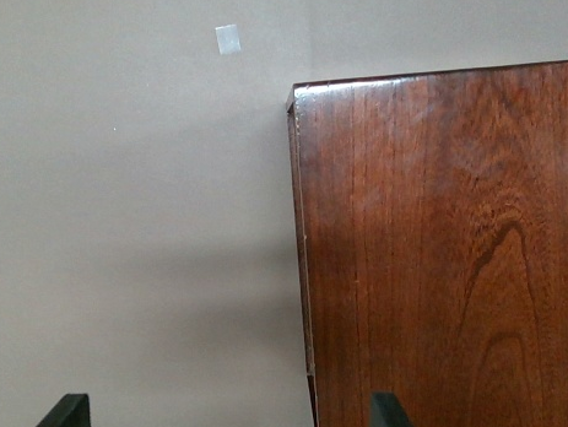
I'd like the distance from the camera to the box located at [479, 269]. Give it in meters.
~0.371 meters
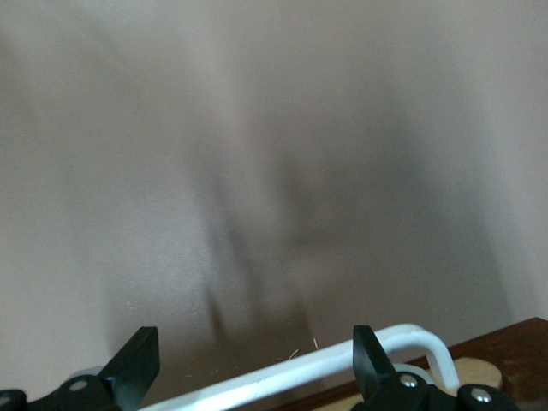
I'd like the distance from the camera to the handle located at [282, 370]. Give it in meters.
~0.150 meters
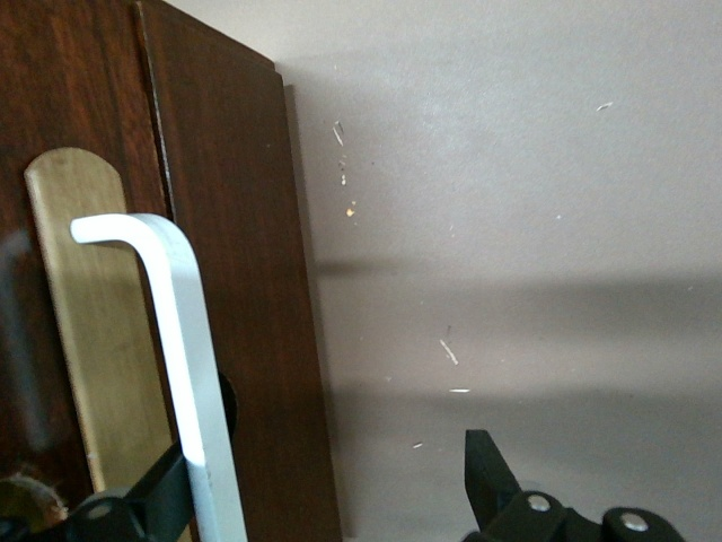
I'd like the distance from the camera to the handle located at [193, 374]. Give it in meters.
~0.127 meters
